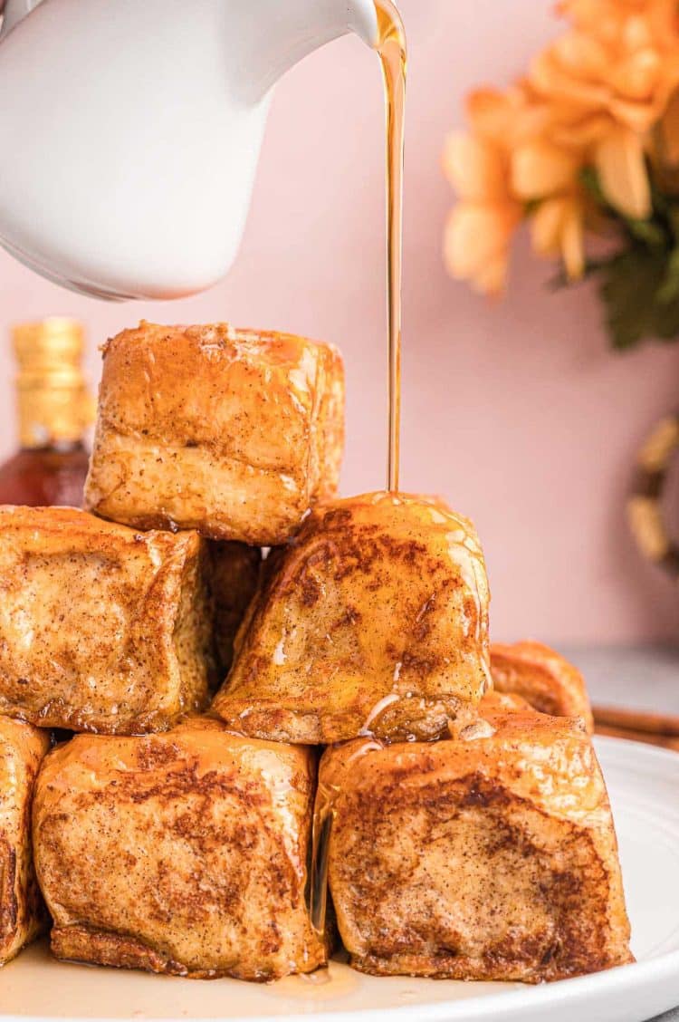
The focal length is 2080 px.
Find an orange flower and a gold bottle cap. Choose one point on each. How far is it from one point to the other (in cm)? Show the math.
Orange flower: at (509, 187), depth ≈ 68.8 cm
Gold bottle cap: at (51, 382), depth ≈ 60.7 cm
Offset in the image plane ≈ 15.7 cm
Depth offset = 68.8 - 60.7 = 8.1 cm
Total distance = √(offset in the image plane² + depth offset²) = √(15.7² + 8.1²) = 17.7 cm
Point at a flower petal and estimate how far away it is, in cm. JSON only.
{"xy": [624, 172], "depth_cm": 65.0}
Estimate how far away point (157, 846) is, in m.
0.44
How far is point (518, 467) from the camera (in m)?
0.75
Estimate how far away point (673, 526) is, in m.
0.75
